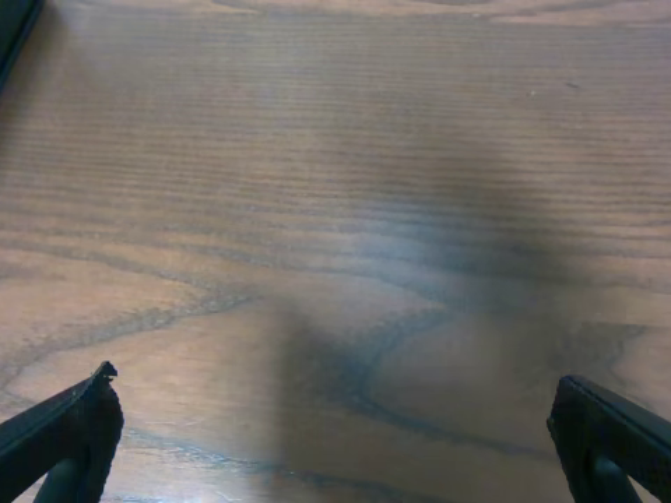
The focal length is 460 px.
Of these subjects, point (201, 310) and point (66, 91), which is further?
point (66, 91)

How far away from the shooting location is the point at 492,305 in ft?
0.614

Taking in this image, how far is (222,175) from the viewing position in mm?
219

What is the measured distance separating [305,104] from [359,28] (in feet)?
0.212

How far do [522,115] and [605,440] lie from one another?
0.190 m

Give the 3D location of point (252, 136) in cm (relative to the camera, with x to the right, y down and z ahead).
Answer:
(-4.2, -5.8, 22.9)

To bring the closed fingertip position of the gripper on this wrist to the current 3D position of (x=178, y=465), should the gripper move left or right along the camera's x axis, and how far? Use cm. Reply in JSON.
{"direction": "left", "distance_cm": 5.6}

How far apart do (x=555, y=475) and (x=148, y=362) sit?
0.157 metres

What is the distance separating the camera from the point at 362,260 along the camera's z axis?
19.8 centimetres

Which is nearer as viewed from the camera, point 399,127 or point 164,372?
point 164,372

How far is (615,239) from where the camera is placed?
0.199 meters

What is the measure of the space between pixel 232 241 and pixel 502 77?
6.54 inches

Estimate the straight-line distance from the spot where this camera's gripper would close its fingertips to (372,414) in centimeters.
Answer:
8.1

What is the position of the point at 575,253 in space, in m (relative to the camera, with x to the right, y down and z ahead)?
(0.104, 0.001, 0.196)

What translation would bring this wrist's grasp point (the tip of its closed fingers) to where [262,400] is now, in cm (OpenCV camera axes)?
(-2.7, 2.2, 7.8)

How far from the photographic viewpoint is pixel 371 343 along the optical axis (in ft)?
0.597

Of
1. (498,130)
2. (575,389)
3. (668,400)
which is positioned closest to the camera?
(575,389)

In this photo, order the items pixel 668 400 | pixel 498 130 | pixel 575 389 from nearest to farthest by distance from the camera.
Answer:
pixel 575 389 < pixel 668 400 < pixel 498 130

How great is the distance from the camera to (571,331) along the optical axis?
182mm

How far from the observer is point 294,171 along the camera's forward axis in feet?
0.718

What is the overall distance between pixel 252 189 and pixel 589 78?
187 mm

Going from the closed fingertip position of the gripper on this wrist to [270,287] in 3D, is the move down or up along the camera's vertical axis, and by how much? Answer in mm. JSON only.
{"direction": "up", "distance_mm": 19}

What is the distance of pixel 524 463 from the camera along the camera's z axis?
0.530 feet

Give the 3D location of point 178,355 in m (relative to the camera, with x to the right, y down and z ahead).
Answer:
(-0.063, 0.042, 0.181)

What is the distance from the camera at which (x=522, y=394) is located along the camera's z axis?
17.2cm

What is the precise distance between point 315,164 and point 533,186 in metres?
0.103

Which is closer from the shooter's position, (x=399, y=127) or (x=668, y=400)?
(x=668, y=400)
